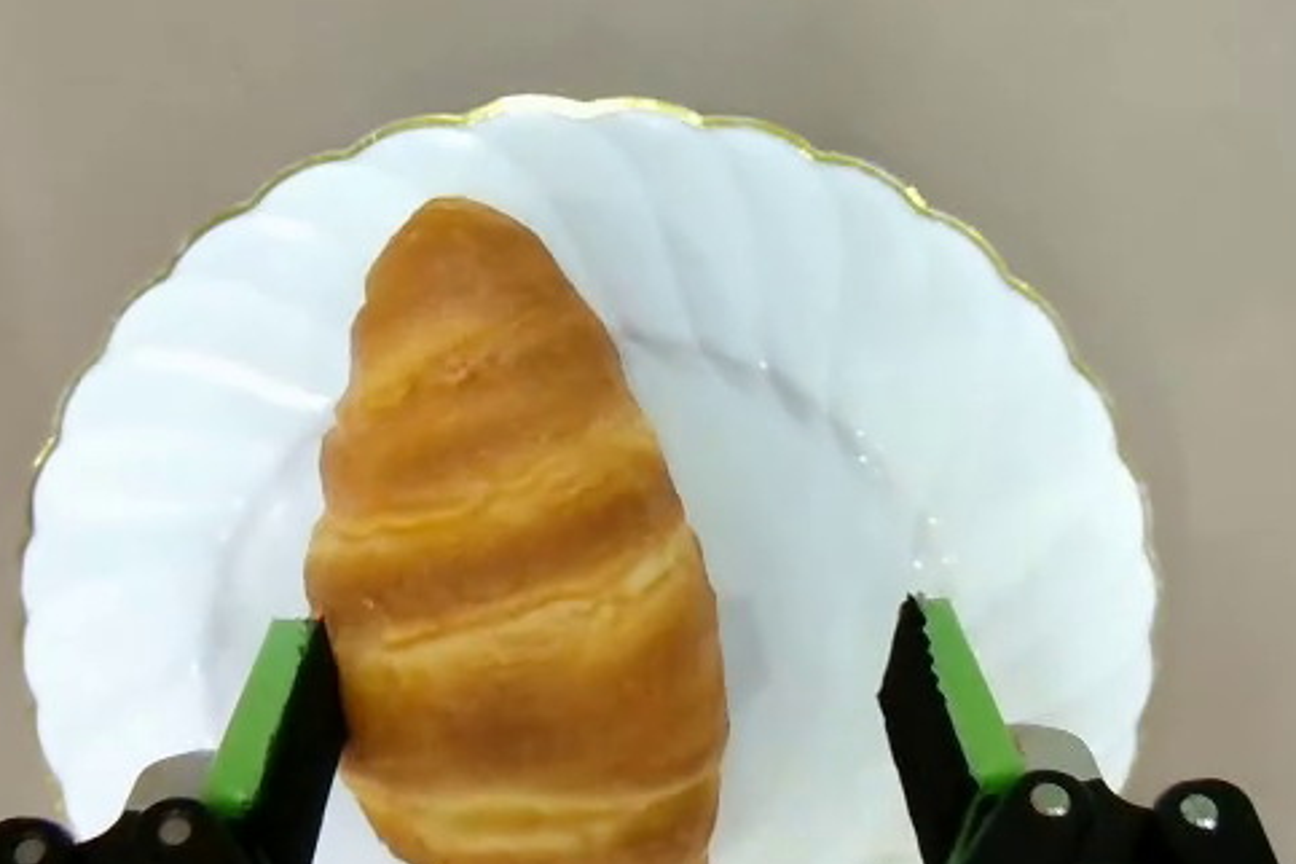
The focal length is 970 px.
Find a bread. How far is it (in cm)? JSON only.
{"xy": [508, 580], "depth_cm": 13.0}
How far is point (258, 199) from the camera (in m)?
0.159
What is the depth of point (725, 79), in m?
0.164
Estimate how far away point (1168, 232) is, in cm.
16.2
